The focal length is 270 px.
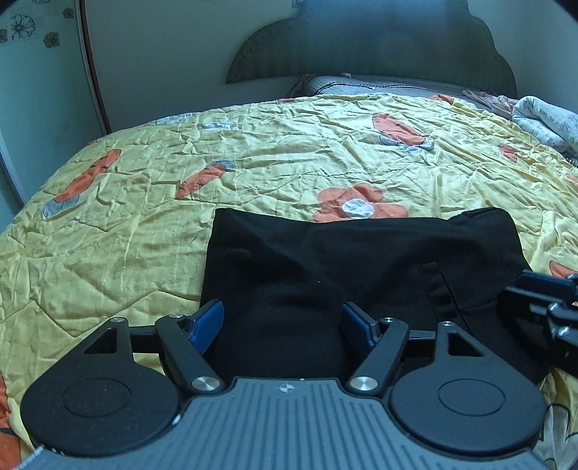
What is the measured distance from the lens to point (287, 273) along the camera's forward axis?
18.1 cm

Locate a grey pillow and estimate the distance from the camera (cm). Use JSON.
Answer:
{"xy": [379, 85], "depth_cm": 99.6}

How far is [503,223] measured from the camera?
184mm

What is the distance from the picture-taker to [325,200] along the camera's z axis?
0.291 metres

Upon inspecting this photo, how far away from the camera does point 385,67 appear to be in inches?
47.71

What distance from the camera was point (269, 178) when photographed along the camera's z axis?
335mm

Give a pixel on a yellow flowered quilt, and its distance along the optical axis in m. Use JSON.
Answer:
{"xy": [253, 145], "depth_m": 0.415}

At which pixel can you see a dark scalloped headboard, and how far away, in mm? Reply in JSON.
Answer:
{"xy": [379, 47], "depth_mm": 1129}

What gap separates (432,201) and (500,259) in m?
0.127

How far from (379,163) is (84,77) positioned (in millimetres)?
1546

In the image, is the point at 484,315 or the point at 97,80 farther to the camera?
the point at 97,80

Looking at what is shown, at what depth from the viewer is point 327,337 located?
15.1 centimetres

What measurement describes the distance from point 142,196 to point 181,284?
184 mm

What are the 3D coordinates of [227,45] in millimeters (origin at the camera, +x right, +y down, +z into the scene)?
(-296, -1003, 1082)

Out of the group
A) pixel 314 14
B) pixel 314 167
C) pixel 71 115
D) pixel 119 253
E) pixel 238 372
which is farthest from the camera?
pixel 314 14

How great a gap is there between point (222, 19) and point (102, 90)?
769 millimetres

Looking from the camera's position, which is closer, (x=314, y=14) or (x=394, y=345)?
(x=394, y=345)

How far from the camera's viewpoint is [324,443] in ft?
0.138

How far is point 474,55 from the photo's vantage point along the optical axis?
1.121 metres

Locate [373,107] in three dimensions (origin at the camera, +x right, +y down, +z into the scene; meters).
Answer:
(0.219, -0.335, 0.584)
